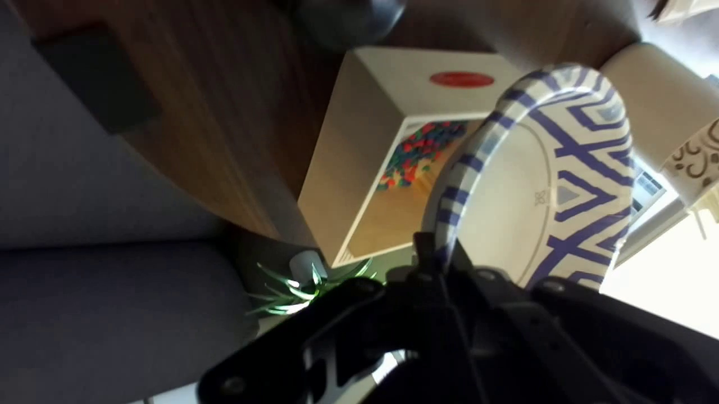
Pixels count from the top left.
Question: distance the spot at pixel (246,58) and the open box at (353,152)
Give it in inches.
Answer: around 3.0 inches

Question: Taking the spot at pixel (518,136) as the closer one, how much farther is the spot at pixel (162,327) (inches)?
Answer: around 29.2 inches

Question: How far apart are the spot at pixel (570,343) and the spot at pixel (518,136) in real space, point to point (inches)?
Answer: around 4.8 inches

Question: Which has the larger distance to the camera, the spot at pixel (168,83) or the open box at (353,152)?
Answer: the open box at (353,152)

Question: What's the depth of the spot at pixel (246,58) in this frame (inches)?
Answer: around 8.1 inches

